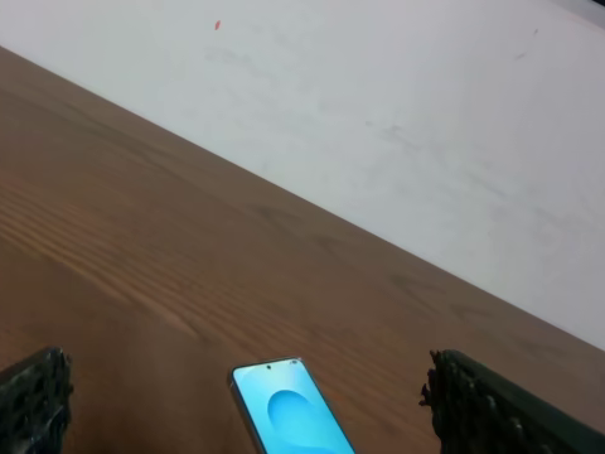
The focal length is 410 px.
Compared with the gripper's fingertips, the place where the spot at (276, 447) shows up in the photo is lower.
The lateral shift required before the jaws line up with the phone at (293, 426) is 3.2 centimetres to the right.
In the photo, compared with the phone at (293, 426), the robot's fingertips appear higher.
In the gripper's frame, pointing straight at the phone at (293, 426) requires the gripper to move down.
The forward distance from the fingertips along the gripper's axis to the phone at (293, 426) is 12.2 centimetres.
